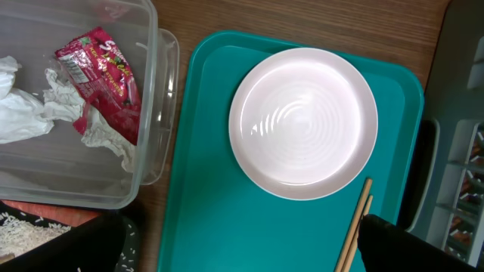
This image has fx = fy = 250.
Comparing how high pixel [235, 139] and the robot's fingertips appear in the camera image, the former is higher.
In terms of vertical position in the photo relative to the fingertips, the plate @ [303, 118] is further up.
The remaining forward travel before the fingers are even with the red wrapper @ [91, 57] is 21.0 cm.
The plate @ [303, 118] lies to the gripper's right.
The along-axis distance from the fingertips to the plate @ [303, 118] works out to 22.4 cm.
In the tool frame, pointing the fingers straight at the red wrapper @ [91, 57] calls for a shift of 16.7 cm to the left and 3.2 cm up.
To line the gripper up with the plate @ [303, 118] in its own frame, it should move 7.8 cm to the right and 4.5 cm down.
